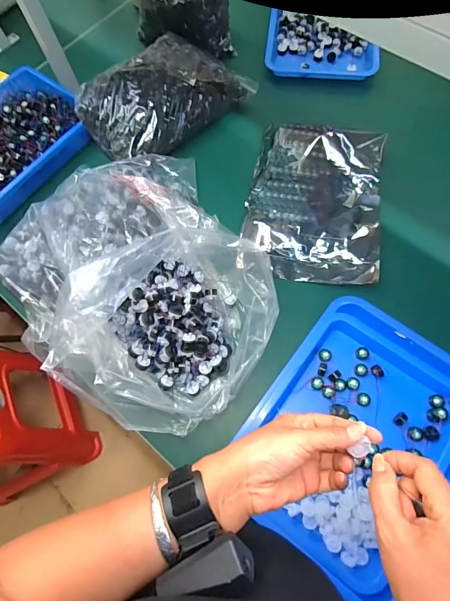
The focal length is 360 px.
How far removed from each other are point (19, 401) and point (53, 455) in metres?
0.432

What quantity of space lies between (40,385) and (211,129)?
126.6 centimetres

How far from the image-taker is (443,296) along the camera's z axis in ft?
2.384

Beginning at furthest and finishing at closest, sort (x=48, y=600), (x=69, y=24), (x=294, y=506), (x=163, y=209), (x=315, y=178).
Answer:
(x=69, y=24), (x=315, y=178), (x=163, y=209), (x=294, y=506), (x=48, y=600)

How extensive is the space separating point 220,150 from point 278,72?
0.236 metres

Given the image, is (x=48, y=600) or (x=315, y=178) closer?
(x=48, y=600)

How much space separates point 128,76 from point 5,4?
618mm

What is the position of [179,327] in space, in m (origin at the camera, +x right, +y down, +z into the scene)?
(-0.074, 0.045, 0.590)

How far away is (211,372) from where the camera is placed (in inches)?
24.22

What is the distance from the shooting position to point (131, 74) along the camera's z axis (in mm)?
744

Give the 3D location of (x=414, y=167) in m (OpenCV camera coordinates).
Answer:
(0.447, -0.314, 0.848)

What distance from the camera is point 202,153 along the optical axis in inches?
33.05

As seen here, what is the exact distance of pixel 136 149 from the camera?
0.734 metres

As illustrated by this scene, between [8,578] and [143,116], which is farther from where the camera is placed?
[143,116]

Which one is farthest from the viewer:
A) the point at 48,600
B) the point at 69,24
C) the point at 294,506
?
the point at 69,24

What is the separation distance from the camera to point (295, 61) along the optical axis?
87.9cm

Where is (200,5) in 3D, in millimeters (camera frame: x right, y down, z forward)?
(-56, -666, 812)

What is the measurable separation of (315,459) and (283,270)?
1.303ft

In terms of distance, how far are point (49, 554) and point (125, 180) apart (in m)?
0.536

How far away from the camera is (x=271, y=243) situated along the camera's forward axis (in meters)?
0.684

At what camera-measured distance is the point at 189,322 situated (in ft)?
1.916

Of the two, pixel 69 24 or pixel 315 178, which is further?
pixel 69 24

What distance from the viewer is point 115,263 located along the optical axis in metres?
0.510
